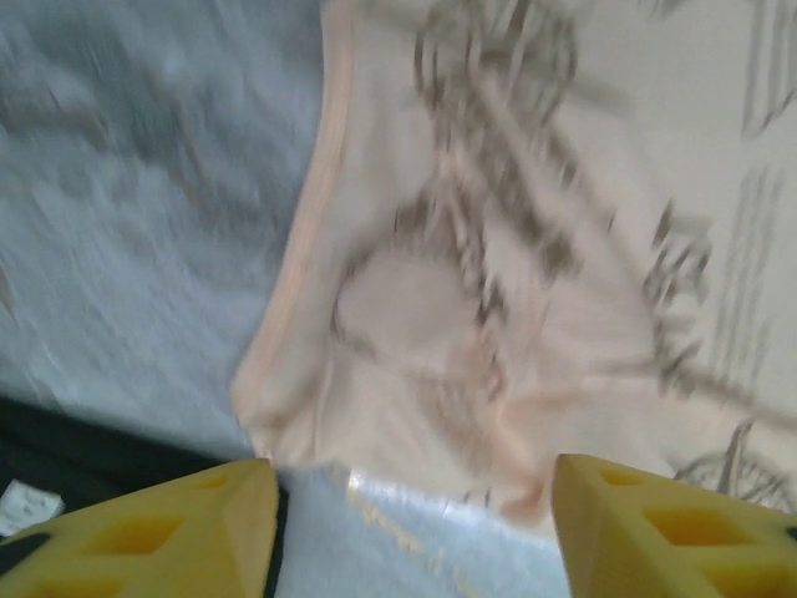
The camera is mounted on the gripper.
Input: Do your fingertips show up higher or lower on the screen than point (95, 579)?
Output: higher
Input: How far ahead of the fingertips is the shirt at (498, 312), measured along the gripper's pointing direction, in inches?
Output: 5.5
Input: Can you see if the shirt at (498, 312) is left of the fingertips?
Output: no
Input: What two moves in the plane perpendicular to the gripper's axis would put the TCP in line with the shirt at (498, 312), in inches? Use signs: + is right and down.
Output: 1.7, 1.4
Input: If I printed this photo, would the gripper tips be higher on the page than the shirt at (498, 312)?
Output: no
